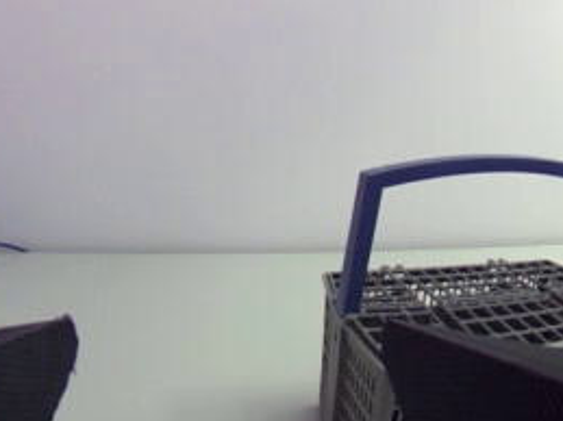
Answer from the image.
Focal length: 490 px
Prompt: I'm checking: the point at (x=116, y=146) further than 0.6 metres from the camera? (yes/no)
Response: Yes

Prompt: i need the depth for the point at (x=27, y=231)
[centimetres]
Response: Around 77.0 centimetres

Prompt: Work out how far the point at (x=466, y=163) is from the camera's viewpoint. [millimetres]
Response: Around 280 millimetres

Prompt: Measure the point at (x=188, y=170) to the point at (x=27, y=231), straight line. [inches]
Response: Around 12.0 inches

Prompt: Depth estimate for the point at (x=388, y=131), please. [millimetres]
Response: Around 805 millimetres

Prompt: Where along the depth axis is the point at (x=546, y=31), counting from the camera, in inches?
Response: Around 31.3 inches

